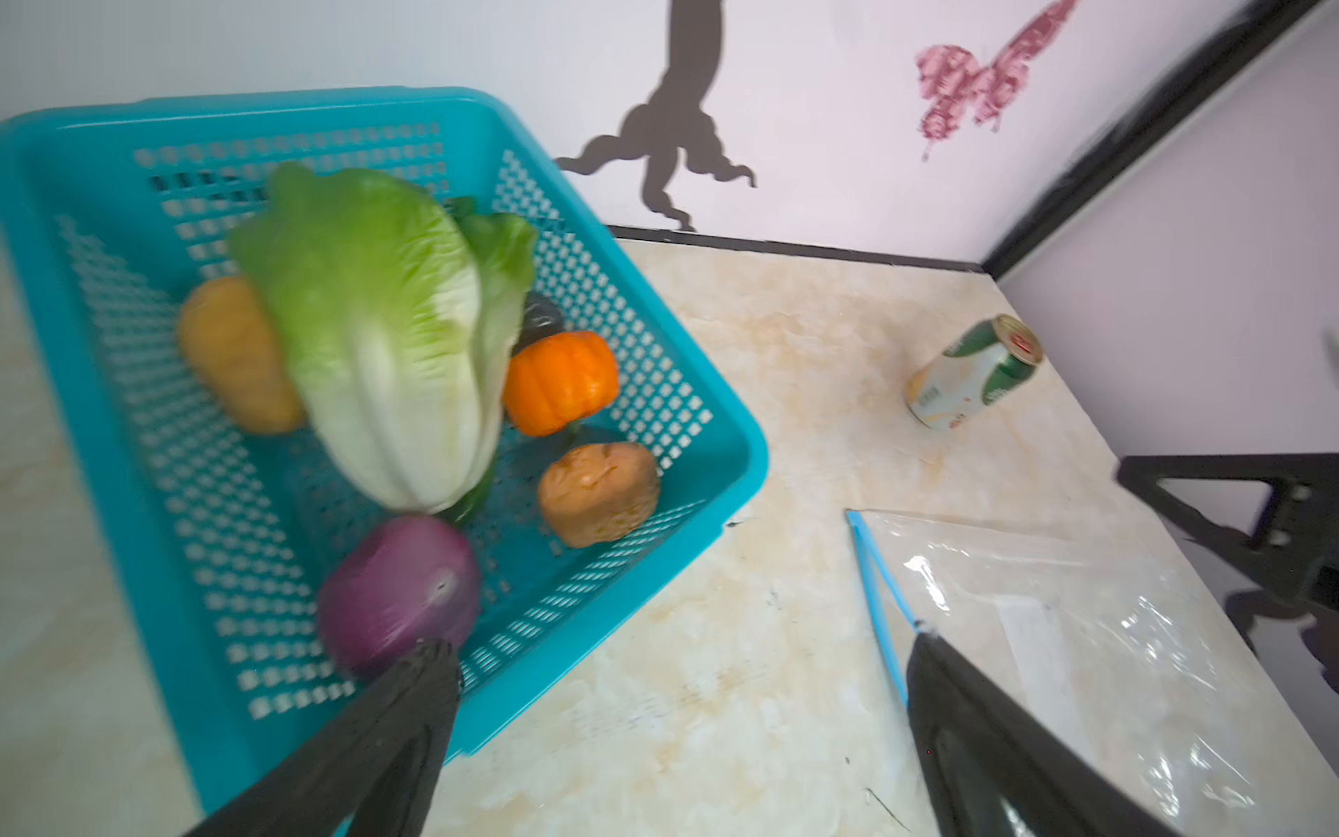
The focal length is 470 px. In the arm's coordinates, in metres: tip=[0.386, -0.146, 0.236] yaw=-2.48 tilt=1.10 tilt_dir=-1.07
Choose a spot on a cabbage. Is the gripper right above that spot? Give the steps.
Cabbage: pixel (392, 309)
Spot straight below the gripper: (552, 723)
Gap right in the picture: about -0.118 m
Gap up in the picture: about 0.166 m
Picture right, in the arm's axes = (cos(yaw), sin(yaw)) = (cos(-2.48), sin(-2.48)) = (-0.789, -0.614)
Picture up, in the arm's axes = (-sin(yaw), cos(yaw)) = (0.614, -0.789)
Move = gap right * picture right + gap up * picture up = -0.118 * (-0.789, -0.614) + 0.166 * (0.614, -0.789) = (0.195, -0.059) m
New position = tip + move = (0.386, -0.146) + (0.195, -0.059) = (0.581, -0.205) m
Length of the move = sqrt(0.195^2 + (-0.059)^2) = 0.204 m
Lined up (within 0.02 m)? 0.204 >= 0.02, so no
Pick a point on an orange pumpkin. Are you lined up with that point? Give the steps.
Orange pumpkin: pixel (565, 370)
Spot straight below the gripper: (552, 723)
Gap right in the picture: about -0.025 m (as if seen from straight overhead; perspective puts the point's pixel right of the landing spot)
Gap up in the picture: about 0.169 m
Picture right, in the arm's axes = (cos(yaw), sin(yaw)) = (cos(-2.48), sin(-2.48)) = (-0.789, -0.614)
Picture up, in the arm's axes = (-sin(yaw), cos(yaw)) = (0.614, -0.789)
Move = gap right * picture right + gap up * picture up = -0.025 * (-0.789, -0.614) + 0.169 * (0.614, -0.789) = (0.123, -0.118) m
New position = tip + move = (0.386, -0.146) + (0.123, -0.118) = (0.509, -0.264) m
Length of the move = sqrt(0.123^2 + (-0.118)^2) = 0.170 m
Lined up (within 0.02 m)? 0.170 >= 0.02, so no
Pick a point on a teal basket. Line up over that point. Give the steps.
Teal basket: pixel (230, 515)
Spot straight below the gripper: (552, 723)
Gap right in the picture: about -0.162 m
Gap up in the picture: about 0.072 m
Picture right, in the arm's axes = (cos(yaw), sin(yaw)) = (cos(-2.48), sin(-2.48)) = (-0.789, -0.614)
Picture up, in the arm's axes = (-sin(yaw), cos(yaw)) = (0.614, -0.789)
Move = gap right * picture right + gap up * picture up = -0.162 * (-0.789, -0.614) + 0.072 * (0.614, -0.789) = (0.172, 0.043) m
New position = tip + move = (0.386, -0.146) + (0.172, 0.043) = (0.558, -0.103) m
Length of the move = sqrt(0.172^2 + 0.043^2) = 0.177 m
Lined up before moving (within 0.02 m)? 0.177 >= 0.02, so no
